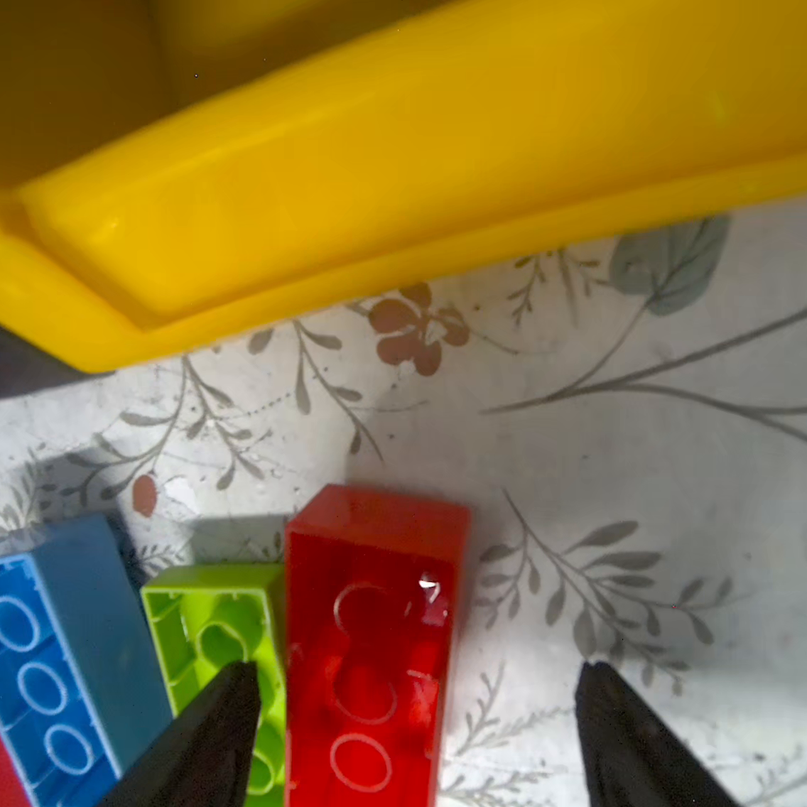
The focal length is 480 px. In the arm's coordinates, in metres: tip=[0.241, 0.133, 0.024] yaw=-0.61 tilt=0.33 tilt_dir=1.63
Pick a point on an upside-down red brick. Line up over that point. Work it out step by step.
Upside-down red brick: at (366, 648)
Going straight down, the gripper lands at: (426, 690)
Error right in the image ≈ -0.010 m
Error up in the image ≈ 0.011 m
Image right, in the arm's axes = (cos(yaw), sin(yaw)) = (cos(-0.61), sin(-0.61)) = (0.820, -0.573)
Image up, in the arm's axes = (-sin(yaw), cos(yaw)) = (0.573, 0.820)
Move = error right × image right + error up × image up = -0.010 × (0.820, -0.573) + 0.011 × (0.573, 0.820) = (-0.002, 0.015) m
Target = tip + move = (0.241, 0.133) + (-0.002, 0.015) = (0.239, 0.148) m
Length of the move = √((-0.002)² + 0.015²) = 0.015 m
Already lined up (within 0.02 m)? 0.015 < 0.02, so yes
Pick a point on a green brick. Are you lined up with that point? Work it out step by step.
Green brick: at (211, 620)
Going straight down, the gripper lands at: (426, 690)
Error right in the image ≈ -0.052 m
Error up in the image ≈ 0.004 m
Image right, in the arm's axes = (cos(yaw), sin(yaw)) = (cos(-0.61), sin(-0.61)) = (0.820, -0.573)
Image up, in the arm's axes = (-sin(yaw), cos(yaw)) = (0.573, 0.820)
Move = error right × image right + error up × image up = -0.052 × (0.820, -0.573) + 0.004 × (0.573, 0.820) = (-0.040, 0.033) m
Target = tip + move = (0.241, 0.133) + (-0.040, 0.033) = (0.201, 0.166) m
Length of the move = √((-0.040)² + 0.033²) = 0.052 m
Lined up (within 0.02 m)? 0.052 ≥ 0.02, so no
